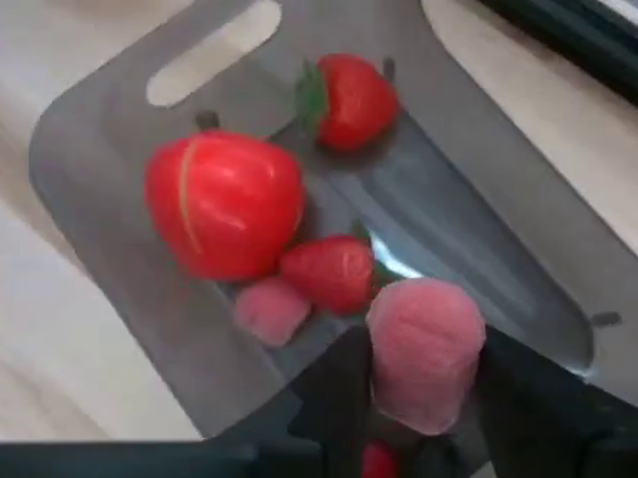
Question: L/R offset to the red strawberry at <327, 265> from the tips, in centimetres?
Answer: 2.9 centimetres left, roughly.

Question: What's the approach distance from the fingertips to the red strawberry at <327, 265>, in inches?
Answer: Roughly 3.0 inches.

